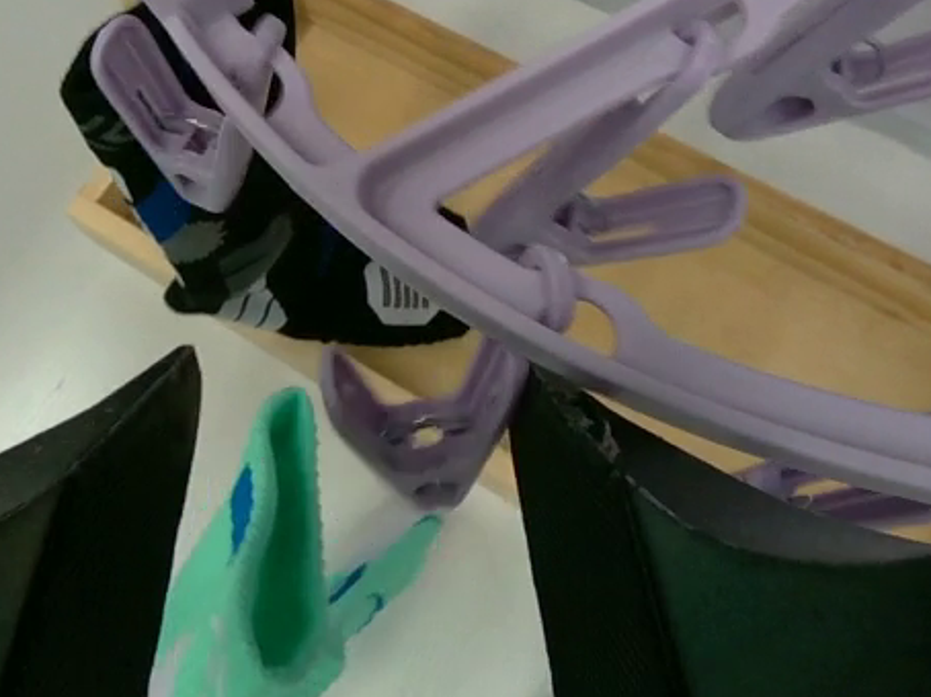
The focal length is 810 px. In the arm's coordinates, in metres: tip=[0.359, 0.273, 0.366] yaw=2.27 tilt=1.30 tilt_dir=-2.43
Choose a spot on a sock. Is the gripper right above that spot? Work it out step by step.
Sock: pixel (263, 263)
Going straight down, the gripper lands at: (381, 535)
Offset right in the image ≈ -0.047 m
Offset up in the image ≈ 0.095 m
Image right, in the arm's axes = (cos(yaw), sin(yaw)) = (cos(2.27), sin(2.27)) = (-0.644, 0.765)
Image up, in the arm's axes = (-sin(yaw), cos(yaw)) = (-0.765, -0.644)
Move = offset right × image right + offset up × image up = -0.047 × (-0.644, 0.765) + 0.095 × (-0.765, -0.644) = (-0.042, -0.097) m
Goal = tip + move = (0.359, 0.273) + (-0.042, -0.097) = (0.317, 0.176) m
Distance to move = √((-0.042)² + (-0.097)²) = 0.106 m
Lined up (within 0.02 m)? 0.106 ≥ 0.02, so no
